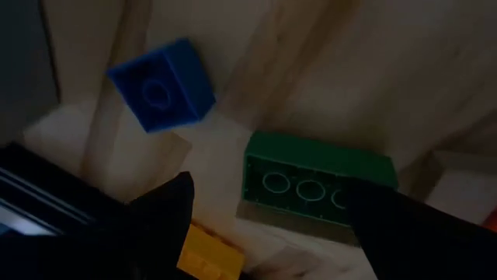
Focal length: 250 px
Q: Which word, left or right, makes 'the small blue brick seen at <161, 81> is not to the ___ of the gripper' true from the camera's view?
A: Right
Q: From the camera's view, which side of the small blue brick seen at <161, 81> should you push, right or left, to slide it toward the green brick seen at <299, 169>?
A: Left
